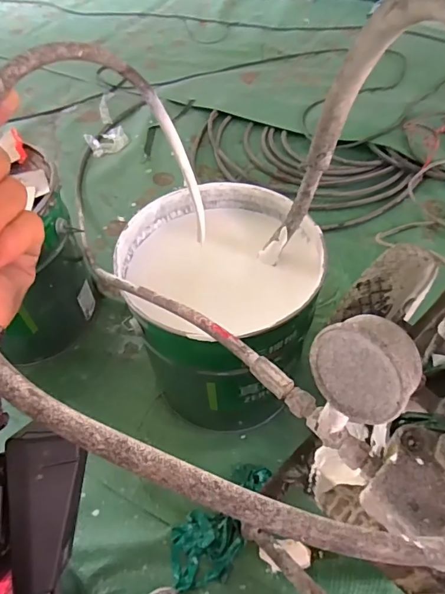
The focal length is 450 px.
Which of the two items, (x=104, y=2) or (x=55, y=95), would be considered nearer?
(x=55, y=95)

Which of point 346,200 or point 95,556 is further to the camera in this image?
point 346,200

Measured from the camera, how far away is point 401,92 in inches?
51.49

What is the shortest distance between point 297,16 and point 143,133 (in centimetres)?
93.7

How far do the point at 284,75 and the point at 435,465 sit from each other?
5.104 feet

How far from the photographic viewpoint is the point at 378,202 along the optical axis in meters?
1.12

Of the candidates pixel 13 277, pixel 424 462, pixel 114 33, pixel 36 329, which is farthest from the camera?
pixel 114 33

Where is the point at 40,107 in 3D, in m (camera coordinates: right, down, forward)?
(-0.607, -0.632, 1.485)

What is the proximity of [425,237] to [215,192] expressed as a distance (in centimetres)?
59.3

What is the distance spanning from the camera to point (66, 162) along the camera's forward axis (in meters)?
1.28

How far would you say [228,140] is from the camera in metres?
1.32

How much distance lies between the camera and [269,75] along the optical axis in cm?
157.5

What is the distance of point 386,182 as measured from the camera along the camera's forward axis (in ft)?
3.85

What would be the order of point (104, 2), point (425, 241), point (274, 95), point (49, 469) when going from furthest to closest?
1. point (104, 2)
2. point (274, 95)
3. point (425, 241)
4. point (49, 469)

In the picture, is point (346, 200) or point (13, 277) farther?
point (346, 200)

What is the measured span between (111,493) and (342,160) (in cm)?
101.3

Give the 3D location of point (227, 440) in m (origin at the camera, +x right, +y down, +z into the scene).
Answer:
(0.009, 0.251, 0.777)

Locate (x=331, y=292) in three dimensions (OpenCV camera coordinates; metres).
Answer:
(0.236, -0.010, 0.960)

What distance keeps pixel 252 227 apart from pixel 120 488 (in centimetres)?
48.1

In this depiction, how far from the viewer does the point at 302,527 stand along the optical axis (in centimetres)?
16.2

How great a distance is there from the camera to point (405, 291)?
67.7 centimetres

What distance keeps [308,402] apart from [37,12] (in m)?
2.24

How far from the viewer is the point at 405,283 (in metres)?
0.67
